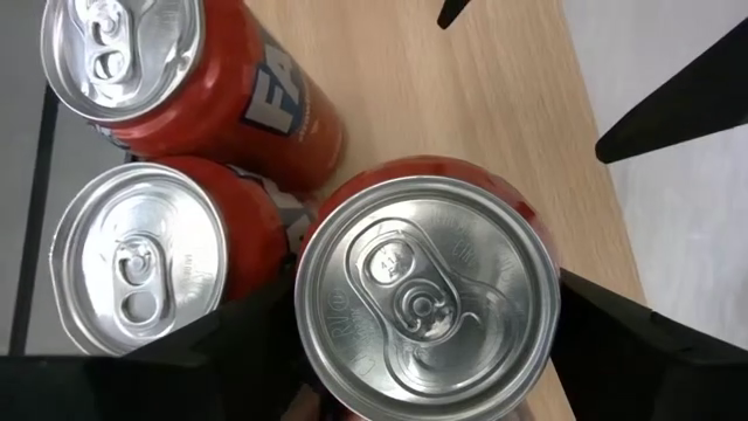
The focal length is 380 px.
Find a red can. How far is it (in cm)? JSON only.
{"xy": [175, 71], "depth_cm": 10.3}
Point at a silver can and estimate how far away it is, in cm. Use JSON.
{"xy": [429, 302], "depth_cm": 7.7}
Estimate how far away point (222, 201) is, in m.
0.099
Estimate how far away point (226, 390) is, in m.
0.063
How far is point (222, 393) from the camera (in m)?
0.062
